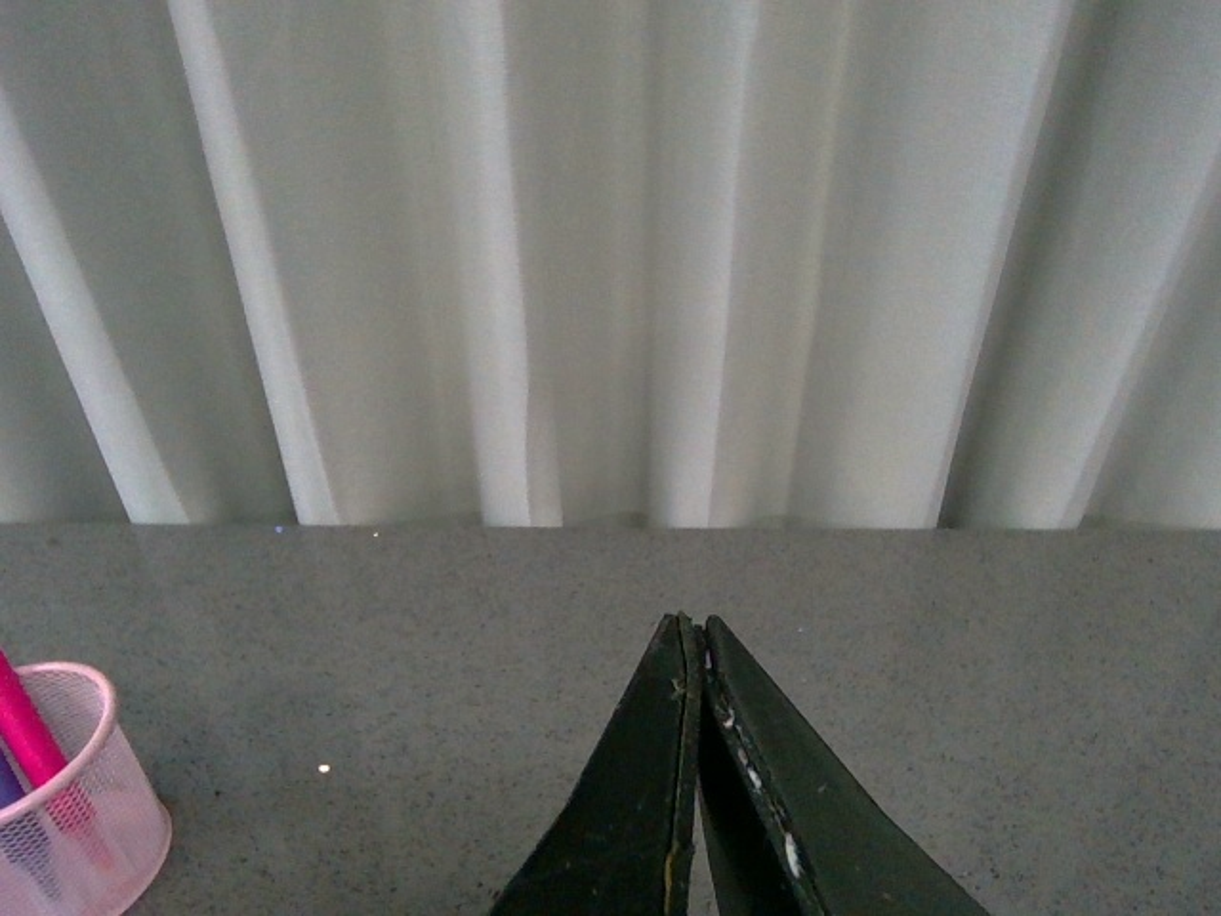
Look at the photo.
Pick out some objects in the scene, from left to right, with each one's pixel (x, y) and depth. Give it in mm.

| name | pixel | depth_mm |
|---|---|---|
| pink marker | [23, 729] | 323 |
| pink mesh cup | [90, 840] | 320 |
| white curtain | [310, 262] | 506 |

